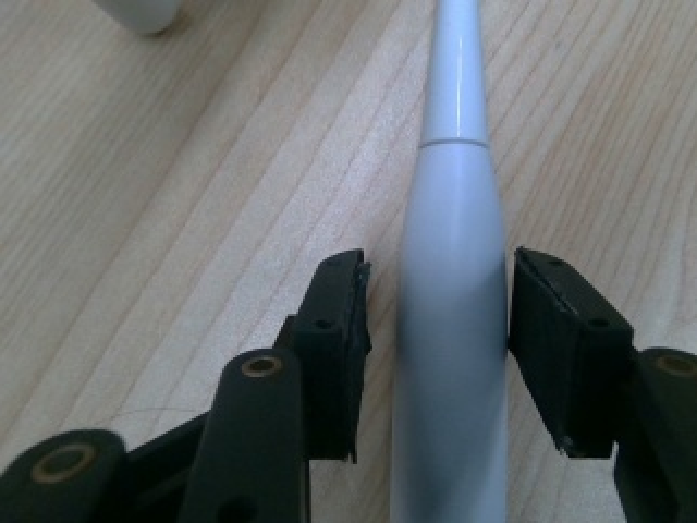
Along the camera's viewing axis, the surface at x=16, y=280 is 0.125 metres out.
In camera coordinates, the surface at x=462, y=487 has a depth of 0.086 metres.
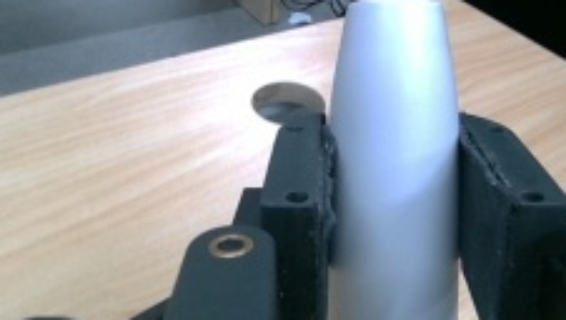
Along the camera's viewing axis, the surface at x=289, y=11 is 1.686 metres out.
In camera coordinates, the surface at x=356, y=21 has a depth of 0.095 metres.
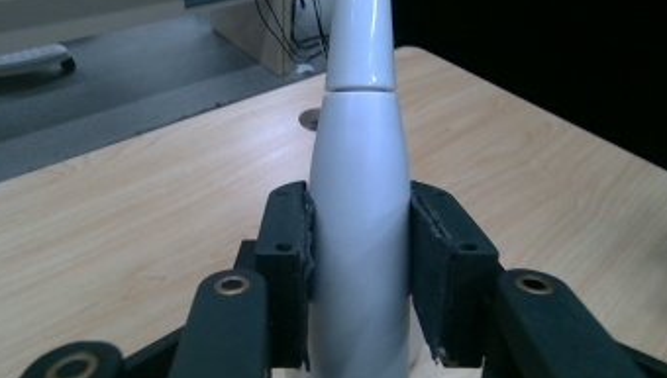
Along the camera's viewing axis, the surface at x=305, y=55 is 1.819 metres out.
In camera coordinates, the surface at x=146, y=55 has a depth of 1.841 metres.
